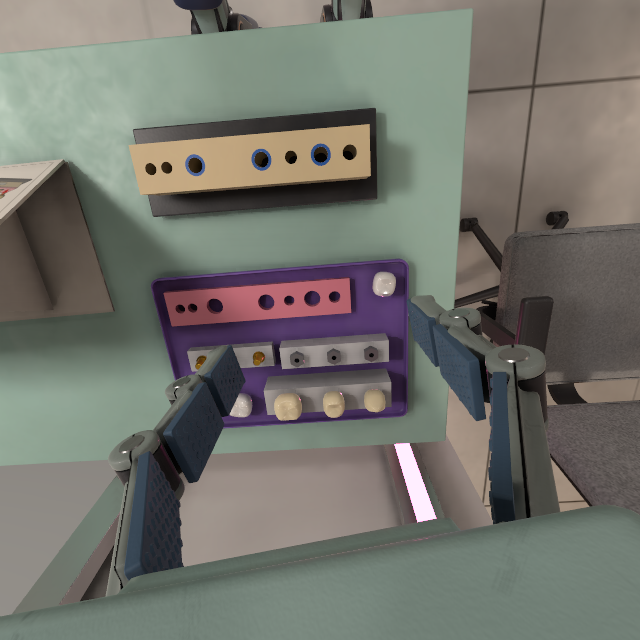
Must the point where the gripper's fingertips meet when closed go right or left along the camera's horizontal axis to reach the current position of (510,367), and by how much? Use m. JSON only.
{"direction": "right", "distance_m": 0.054}

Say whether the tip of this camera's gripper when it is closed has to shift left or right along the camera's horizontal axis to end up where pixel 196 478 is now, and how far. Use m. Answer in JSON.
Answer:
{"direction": "left", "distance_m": 0.047}

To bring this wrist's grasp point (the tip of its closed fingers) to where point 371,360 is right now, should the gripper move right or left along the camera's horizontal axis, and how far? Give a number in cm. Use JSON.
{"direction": "right", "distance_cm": 6.8}

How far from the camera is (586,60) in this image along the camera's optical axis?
1.063 meters

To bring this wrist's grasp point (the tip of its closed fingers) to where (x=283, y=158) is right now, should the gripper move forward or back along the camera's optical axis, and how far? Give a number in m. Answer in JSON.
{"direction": "forward", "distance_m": 0.174}

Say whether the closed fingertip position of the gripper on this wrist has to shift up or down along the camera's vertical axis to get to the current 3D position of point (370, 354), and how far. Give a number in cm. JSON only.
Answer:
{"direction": "down", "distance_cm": 3.0}

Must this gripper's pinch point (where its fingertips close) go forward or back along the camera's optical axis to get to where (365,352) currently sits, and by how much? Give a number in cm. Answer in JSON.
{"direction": "forward", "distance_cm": 26.9}

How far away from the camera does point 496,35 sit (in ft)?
3.421

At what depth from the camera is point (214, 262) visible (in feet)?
1.438

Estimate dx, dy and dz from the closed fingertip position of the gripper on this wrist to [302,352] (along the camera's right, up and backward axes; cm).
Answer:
(-2.5, -2.7, -27.9)

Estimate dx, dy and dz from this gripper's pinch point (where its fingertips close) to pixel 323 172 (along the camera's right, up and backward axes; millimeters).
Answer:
(2, 173, -178)

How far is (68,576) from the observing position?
1.316 ft

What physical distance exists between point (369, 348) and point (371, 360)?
0.017m

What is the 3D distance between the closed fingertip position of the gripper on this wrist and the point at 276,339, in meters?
0.308

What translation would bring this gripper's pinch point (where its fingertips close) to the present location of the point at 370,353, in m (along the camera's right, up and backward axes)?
(0.068, -0.029, -0.283)

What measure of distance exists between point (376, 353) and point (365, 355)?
0.015 meters

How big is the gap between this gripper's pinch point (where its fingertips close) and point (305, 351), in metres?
0.280

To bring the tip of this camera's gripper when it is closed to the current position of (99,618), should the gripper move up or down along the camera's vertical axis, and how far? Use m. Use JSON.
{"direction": "down", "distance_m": 0.021}

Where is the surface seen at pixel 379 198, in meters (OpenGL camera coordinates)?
(0.074, 0.151, -0.410)

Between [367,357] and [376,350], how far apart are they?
0.015m
